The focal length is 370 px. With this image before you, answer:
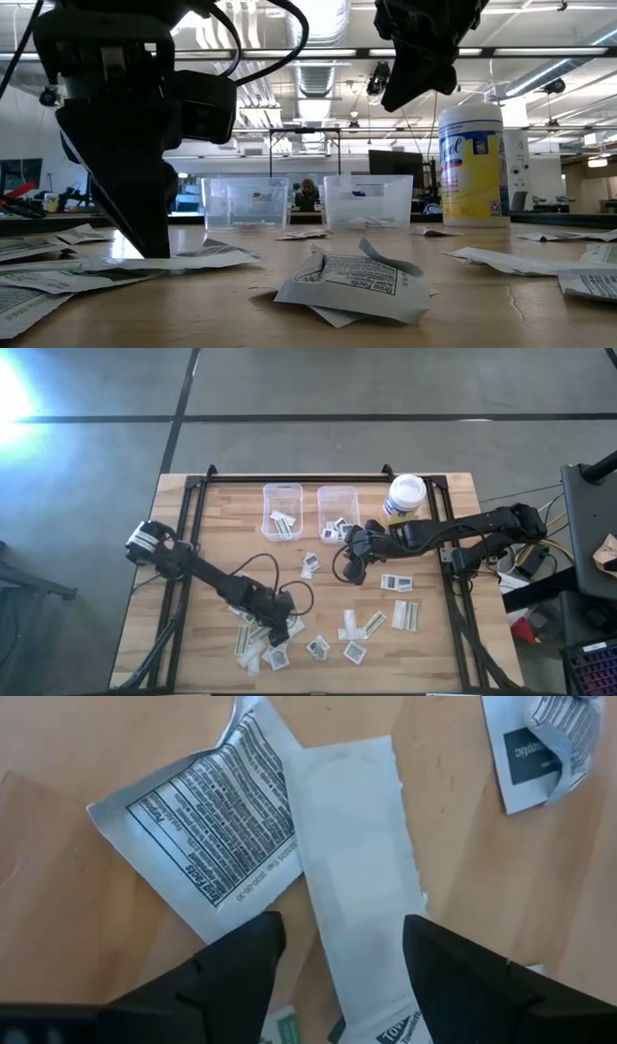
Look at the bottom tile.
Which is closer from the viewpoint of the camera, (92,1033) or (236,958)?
(92,1033)

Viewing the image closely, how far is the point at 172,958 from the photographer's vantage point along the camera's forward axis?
10.8 centimetres

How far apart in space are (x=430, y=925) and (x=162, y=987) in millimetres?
67

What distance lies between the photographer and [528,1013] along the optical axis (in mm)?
59

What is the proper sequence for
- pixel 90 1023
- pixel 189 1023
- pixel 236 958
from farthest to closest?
pixel 236 958, pixel 189 1023, pixel 90 1023

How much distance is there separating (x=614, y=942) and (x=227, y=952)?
6.90 inches

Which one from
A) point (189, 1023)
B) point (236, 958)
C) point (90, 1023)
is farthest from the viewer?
point (236, 958)

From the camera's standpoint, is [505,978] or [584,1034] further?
[505,978]

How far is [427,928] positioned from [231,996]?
0.172 feet

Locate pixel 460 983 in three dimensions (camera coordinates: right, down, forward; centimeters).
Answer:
(3.1, 2.4, 7.7)

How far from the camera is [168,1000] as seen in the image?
0.194ft

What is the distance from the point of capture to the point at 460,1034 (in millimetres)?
78

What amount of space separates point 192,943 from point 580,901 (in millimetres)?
156

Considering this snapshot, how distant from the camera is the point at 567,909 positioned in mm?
154

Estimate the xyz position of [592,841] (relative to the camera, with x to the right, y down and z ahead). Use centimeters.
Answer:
(11.7, -1.2, 15.3)

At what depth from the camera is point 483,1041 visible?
0.07 meters

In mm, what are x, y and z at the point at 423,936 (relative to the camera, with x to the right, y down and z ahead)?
(29, 16, 93)

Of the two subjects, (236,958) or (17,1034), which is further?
(236,958)

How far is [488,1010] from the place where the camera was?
68mm

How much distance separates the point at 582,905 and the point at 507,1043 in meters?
0.12

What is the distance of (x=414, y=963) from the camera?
9.8 centimetres

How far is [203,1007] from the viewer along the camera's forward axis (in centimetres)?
6.2
